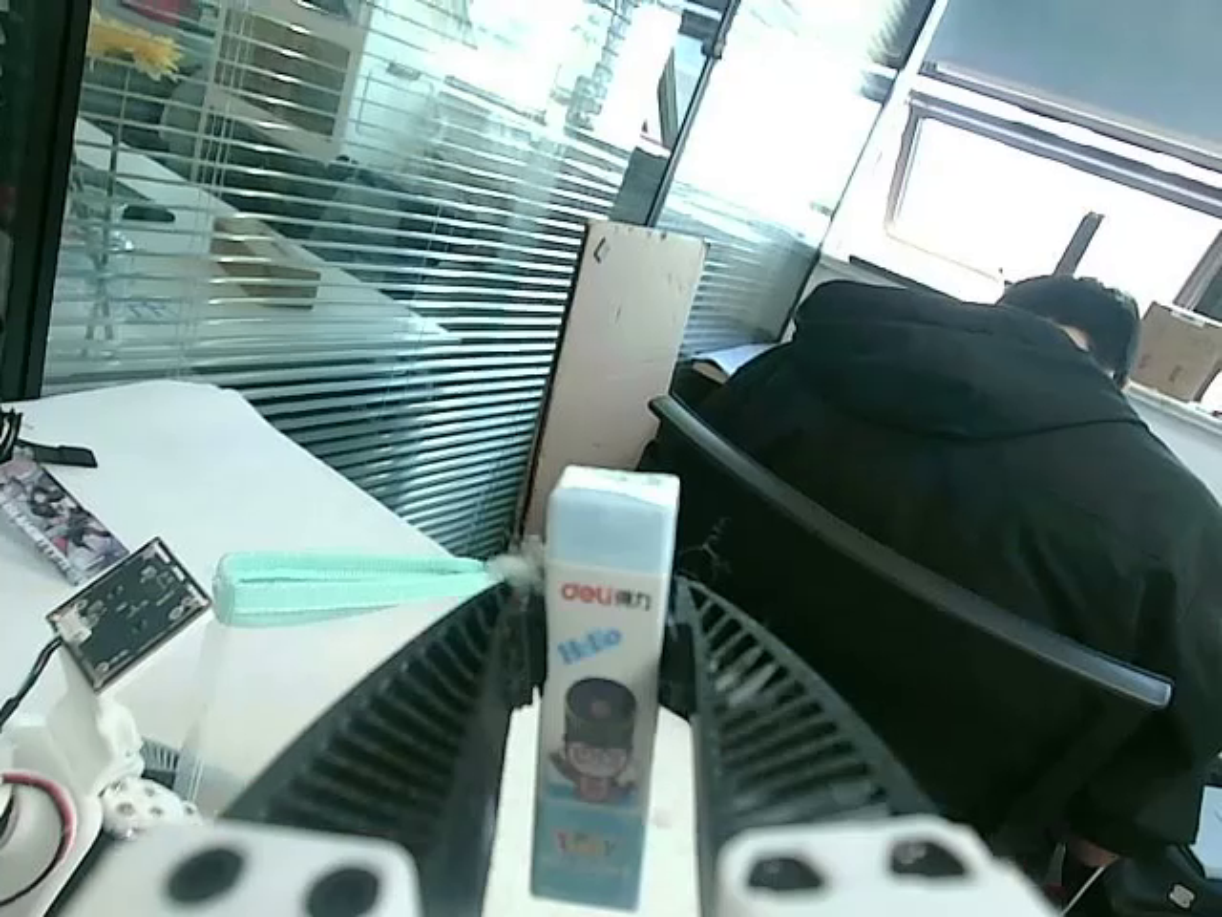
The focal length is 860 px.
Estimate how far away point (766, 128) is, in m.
1.618
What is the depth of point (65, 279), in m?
0.759
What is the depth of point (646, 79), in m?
1.267
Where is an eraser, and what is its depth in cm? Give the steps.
Pixel: (602, 669)
Edge pixels: (544, 683), (656, 694)
Size in the image = sqrt((656 - 544)^2 + (694 - 683)^2) = 113 px
Real size: about 1.7 cm
Depth = focal length * real size / size in the image = 860 * 1.7 / 113 = 12.9 cm
